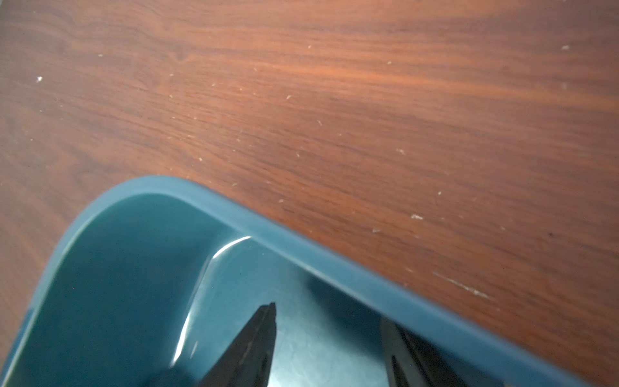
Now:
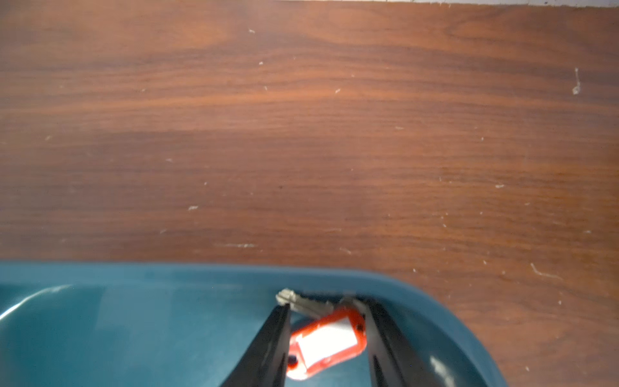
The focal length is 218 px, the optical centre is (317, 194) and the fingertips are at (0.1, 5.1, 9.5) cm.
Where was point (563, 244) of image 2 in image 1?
out of view
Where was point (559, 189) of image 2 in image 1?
out of view
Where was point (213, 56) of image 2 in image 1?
[489, 30]
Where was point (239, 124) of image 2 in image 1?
[507, 128]
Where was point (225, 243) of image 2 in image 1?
[448, 276]
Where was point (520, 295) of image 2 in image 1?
out of view
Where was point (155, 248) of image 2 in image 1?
[362, 246]
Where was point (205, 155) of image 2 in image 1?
[447, 158]
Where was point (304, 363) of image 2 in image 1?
out of view
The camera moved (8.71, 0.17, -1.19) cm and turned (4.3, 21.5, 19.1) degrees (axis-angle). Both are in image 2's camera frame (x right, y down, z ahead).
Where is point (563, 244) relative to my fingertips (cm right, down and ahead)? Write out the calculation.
Match in image 1: out of view, so can't triangulate
Depth ~ 13.4 cm
Right of the camera ~ 15.2 cm
Down from the camera ~ 2.9 cm
Offset = (right, down, depth) - fingertips = (15.2, 2.9, 13.4) - (0.1, 5.1, 9.5) = (15.1, -2.2, 3.9) cm
If I closed now, would that point be between the fingertips? no
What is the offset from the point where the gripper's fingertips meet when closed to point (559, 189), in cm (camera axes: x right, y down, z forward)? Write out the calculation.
Match in image 1: out of view, so can't triangulate
Depth ~ 14.1 cm
Right of the camera = (x - centre x) * depth / focal length = (559 - 317) * 14.1 / 218 = 15.7 cm
Down from the camera = (y - centre y) * depth / focal length = (189 - 194) * 14.1 / 218 = -0.3 cm
Offset = (right, down, depth) - fingertips = (15.7, -0.3, 14.1) - (0.1, 5.1, 9.5) = (15.6, -5.4, 4.6) cm
If I closed now, would that point be between the fingertips? no
